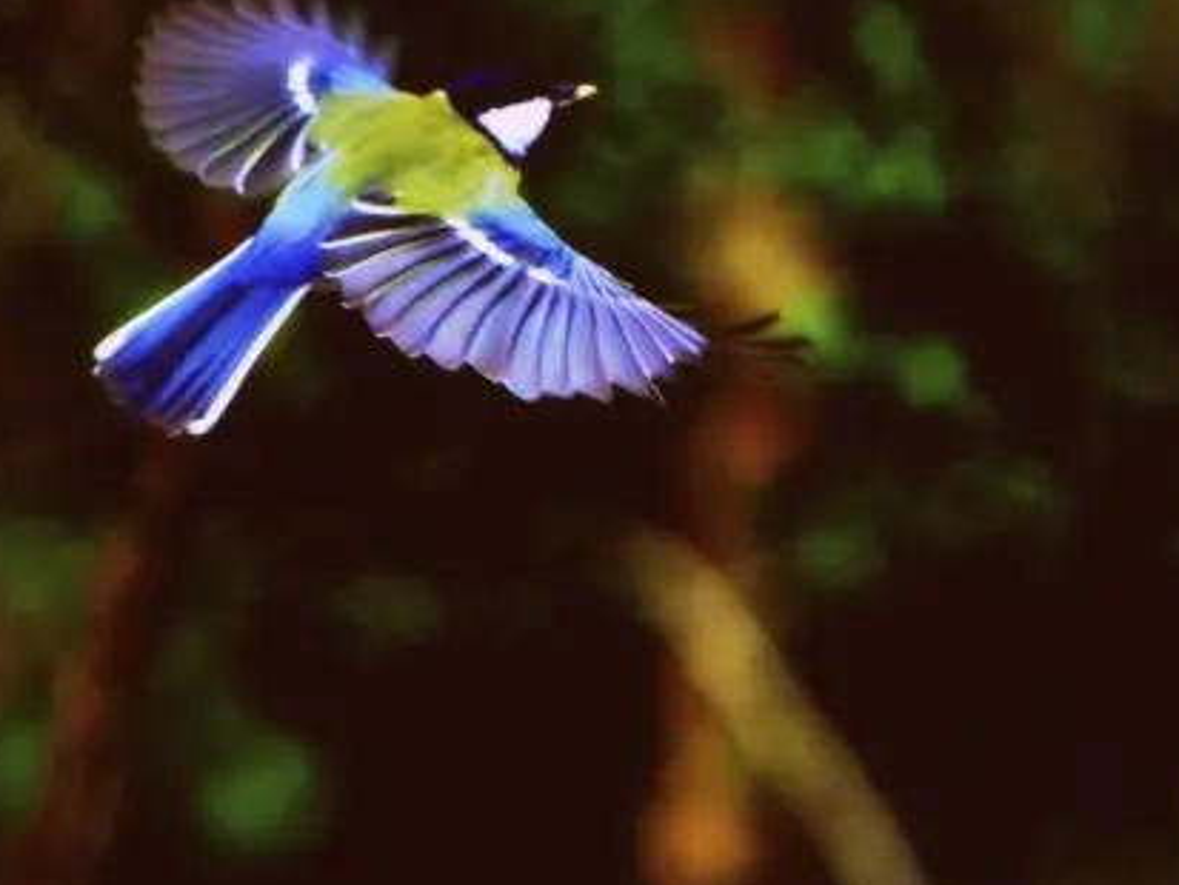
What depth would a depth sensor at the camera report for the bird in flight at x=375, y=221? 851 mm.
